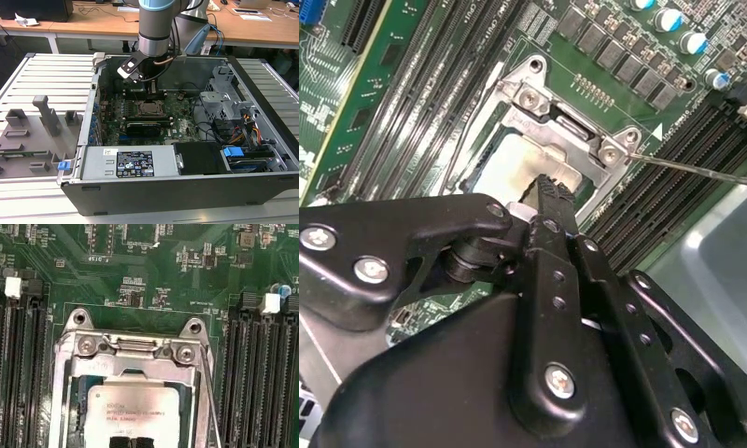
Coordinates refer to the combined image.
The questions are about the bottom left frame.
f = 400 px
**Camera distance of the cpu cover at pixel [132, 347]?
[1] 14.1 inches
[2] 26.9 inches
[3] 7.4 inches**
3

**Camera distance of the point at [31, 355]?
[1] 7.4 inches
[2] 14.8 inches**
1

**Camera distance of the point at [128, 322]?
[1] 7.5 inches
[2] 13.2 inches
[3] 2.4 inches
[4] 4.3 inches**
1

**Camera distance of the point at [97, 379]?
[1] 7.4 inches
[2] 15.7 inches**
1

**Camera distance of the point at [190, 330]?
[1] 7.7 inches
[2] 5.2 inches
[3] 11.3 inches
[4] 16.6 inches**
1

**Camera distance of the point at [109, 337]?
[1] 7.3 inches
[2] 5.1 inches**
1

